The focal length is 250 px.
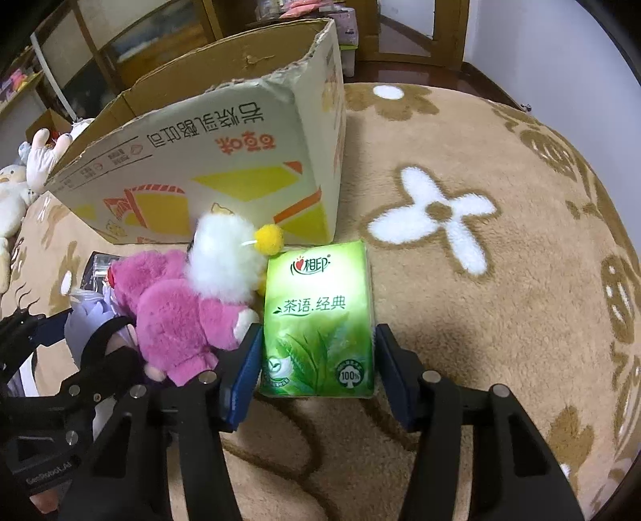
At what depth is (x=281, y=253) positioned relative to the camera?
128mm

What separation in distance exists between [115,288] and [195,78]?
0.657ft

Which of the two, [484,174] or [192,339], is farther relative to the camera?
[484,174]

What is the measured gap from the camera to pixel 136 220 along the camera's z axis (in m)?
0.149

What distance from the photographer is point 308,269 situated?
119 mm

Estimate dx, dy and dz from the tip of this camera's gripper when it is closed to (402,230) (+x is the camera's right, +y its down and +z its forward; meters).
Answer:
(0.053, -0.060, 0.024)

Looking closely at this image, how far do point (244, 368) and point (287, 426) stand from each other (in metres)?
0.057

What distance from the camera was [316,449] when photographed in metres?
0.105

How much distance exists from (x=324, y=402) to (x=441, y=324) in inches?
3.03

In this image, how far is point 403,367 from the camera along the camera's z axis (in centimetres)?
8.2

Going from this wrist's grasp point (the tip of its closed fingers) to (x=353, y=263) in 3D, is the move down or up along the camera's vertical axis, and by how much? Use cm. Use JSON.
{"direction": "up", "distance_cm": 3.8}

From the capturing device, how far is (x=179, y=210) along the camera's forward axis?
13.3 centimetres

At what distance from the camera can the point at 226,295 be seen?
0.121 m

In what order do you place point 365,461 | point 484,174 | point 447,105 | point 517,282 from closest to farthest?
1. point 365,461
2. point 517,282
3. point 484,174
4. point 447,105

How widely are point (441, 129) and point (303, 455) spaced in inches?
11.00

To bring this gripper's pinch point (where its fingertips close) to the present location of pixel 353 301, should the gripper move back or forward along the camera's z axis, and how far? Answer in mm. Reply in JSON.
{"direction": "back", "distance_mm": 22}

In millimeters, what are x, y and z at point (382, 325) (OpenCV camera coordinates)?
(29, 27, 111)

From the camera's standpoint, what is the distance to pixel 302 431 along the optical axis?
0.110m

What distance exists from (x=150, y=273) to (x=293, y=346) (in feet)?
0.328

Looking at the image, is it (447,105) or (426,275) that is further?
(447,105)

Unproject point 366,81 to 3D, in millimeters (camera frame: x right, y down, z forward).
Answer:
(275, -1083, 1134)

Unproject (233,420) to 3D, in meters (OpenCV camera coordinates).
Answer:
(-0.028, 0.050, 0.065)

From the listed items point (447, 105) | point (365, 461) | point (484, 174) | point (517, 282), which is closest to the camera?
point (365, 461)

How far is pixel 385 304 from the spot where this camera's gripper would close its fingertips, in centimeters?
4.0

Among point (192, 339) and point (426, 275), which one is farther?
point (426, 275)

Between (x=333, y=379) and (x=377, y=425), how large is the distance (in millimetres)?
44

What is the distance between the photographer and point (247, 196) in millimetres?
118
